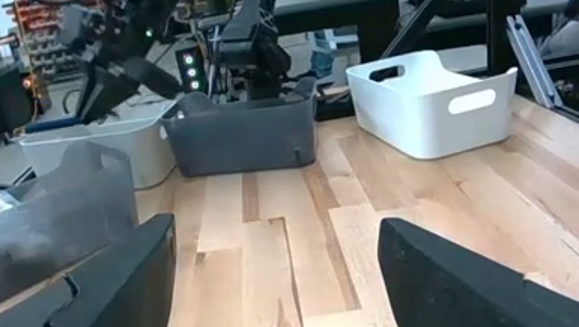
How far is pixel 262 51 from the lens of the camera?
582 millimetres

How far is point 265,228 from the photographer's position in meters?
0.386

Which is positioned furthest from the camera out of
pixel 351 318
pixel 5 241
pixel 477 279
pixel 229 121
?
pixel 229 121

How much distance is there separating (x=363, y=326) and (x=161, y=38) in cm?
40.5

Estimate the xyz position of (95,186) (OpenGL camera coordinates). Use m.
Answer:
(-0.169, -0.020, -0.408)

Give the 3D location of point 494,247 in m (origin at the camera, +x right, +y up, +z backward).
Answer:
(0.132, -0.055, -0.337)

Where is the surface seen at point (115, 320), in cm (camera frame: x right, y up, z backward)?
(-2.4, -2.2, -6.6)

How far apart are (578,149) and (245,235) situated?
0.284 m

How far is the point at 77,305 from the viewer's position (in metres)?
0.063

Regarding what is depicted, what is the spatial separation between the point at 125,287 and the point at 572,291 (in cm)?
29.6

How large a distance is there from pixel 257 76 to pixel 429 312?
51.9 centimetres

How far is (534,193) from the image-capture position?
0.383 meters

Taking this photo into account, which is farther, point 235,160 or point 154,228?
point 235,160

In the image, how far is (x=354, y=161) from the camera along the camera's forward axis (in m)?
0.462

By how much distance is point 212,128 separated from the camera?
50.7cm

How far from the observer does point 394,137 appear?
0.496m

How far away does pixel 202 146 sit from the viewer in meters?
0.518

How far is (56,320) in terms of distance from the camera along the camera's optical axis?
0.059 m

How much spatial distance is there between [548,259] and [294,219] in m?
0.172

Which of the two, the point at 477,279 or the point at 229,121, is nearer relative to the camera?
the point at 477,279

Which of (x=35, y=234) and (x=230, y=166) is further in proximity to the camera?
(x=230, y=166)

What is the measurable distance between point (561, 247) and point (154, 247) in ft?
1.030

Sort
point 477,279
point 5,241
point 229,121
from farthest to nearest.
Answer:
point 229,121 → point 5,241 → point 477,279
